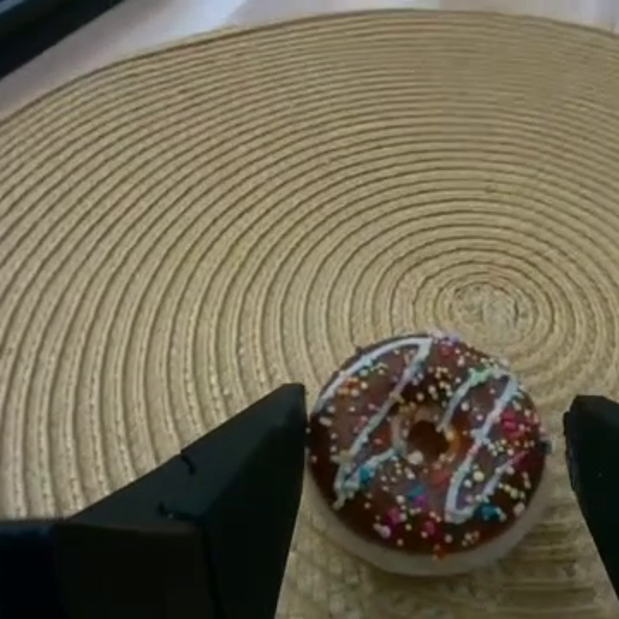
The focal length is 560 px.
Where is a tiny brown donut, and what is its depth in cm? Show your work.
Position in the image: (427, 439)
Endpoints: (429, 334), (429, 573)
Size in pixels = 573 - 334 = 239 px
Physical size ≈ 4.6 cm
Distance from the camera = focal length * physical size / size in pixels = 560 * 4.6 / 239 = 10.8 cm
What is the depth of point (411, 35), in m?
0.249
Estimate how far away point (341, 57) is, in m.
0.234
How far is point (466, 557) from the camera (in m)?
0.096
